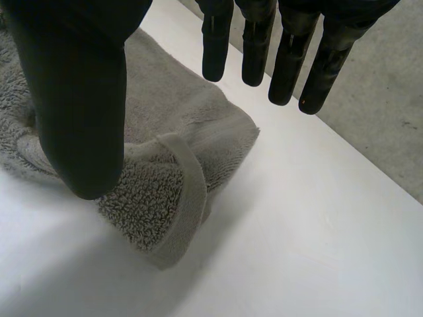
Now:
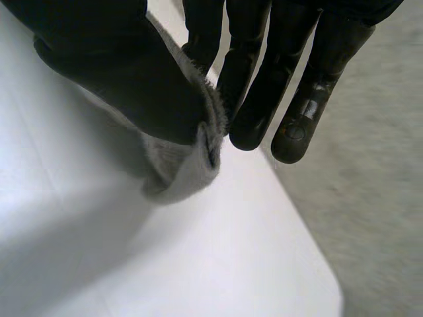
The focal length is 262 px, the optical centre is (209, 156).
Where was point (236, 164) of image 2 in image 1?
[293, 125]
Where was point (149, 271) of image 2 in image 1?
[262, 246]
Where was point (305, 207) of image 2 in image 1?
[377, 154]
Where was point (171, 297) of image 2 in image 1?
[296, 269]
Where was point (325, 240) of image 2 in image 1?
[413, 182]
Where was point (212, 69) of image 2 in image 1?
[230, 45]
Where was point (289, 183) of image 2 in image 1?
[352, 134]
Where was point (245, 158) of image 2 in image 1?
[298, 119]
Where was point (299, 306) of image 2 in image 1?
out of view
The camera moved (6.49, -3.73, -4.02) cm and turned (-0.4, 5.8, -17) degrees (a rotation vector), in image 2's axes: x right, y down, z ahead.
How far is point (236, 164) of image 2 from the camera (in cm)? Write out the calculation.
Same point in image 1: (293, 125)
Lens distortion: small
Without the rotation = (293, 125) rotated by (0.4, -5.8, 17) degrees = (270, 145)
Shift in x = 270 - 236 = 34 px
Pixels from centre = 270 - 209 = 61 px
Depth = (focal length × move right - pixels from centre × move ahead) / shift = (262 × 6.49 - 61 × (-4.02)) / 34 = (1700.38 - (-245.22)) / 34 = 1945.6 / 34 = 57.2 cm
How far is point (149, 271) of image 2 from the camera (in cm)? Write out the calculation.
Same point in image 1: (262, 246)
Lens distortion: small
Without the rotation = (262, 246) rotated by (0.4, -5.8, 17) degrees = (207, 251)
Shift in x = 207 - 149 = 58 px
Pixels from centre = 207 - 209 = -2 px
Depth = (focal length × move right - pixels from centre × move ahead) / shift = (262 × 6.49 - (-2) × (-4.02)) / 58 = (1700.38 - 8.04) / 58 = 1692.34 / 58 = 29.2 cm
